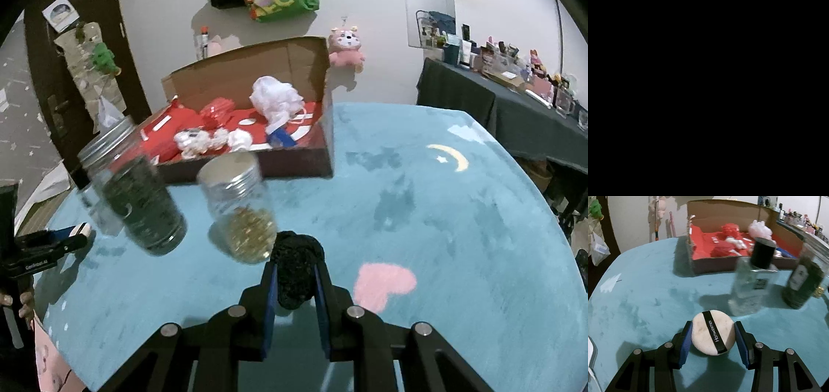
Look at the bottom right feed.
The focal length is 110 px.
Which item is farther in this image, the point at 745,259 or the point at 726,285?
the point at 726,285

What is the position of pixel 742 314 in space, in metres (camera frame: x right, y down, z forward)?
(0.048, 0.028, 0.146)

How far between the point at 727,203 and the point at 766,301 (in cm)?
36.7

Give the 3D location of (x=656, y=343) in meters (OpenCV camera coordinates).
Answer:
(-0.069, 0.065, 0.123)

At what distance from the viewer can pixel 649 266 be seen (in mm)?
242

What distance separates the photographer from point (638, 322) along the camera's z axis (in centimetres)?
14.1

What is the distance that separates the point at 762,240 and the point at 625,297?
0.246 metres

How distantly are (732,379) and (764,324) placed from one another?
89mm

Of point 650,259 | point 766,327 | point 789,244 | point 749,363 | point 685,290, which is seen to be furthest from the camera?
point 789,244

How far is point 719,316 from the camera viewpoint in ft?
0.407

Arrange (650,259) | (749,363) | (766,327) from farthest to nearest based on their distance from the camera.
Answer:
(650,259)
(766,327)
(749,363)

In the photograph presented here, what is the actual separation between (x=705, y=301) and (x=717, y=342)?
3.04 inches

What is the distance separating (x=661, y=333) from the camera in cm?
13.3

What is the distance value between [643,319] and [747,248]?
1.014 ft

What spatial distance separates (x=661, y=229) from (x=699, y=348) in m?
1.274

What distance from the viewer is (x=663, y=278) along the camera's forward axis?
20.6cm

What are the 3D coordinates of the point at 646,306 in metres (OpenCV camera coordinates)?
(-0.106, 0.020, 0.163)

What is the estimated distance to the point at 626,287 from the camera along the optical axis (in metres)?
0.195

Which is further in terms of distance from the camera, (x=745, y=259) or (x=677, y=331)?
(x=677, y=331)

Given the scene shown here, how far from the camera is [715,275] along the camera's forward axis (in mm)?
209

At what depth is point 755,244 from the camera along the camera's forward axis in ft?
0.284

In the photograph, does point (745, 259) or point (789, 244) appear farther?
point (789, 244)

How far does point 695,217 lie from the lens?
12.59 inches
